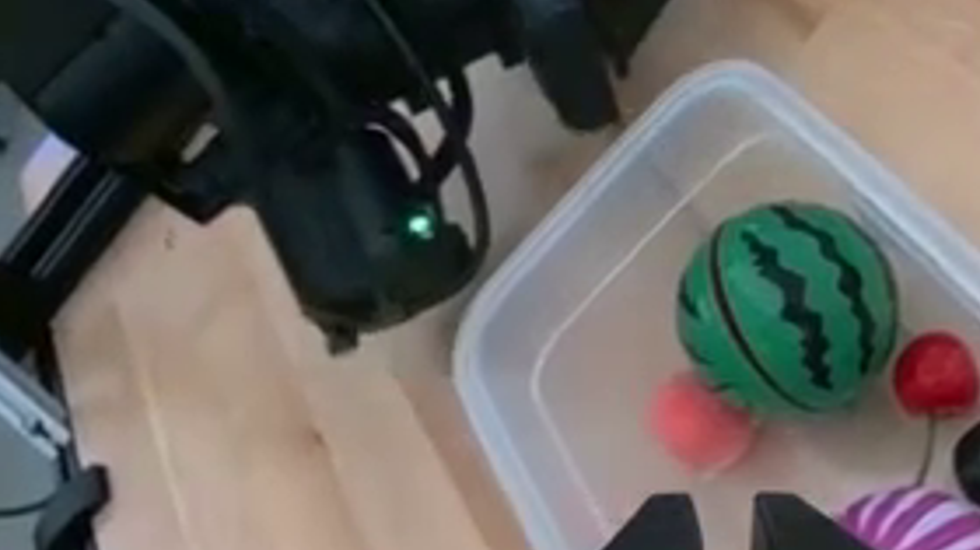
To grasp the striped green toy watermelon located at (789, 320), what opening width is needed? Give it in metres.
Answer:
0.056
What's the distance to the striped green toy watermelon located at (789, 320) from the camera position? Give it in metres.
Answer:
0.294
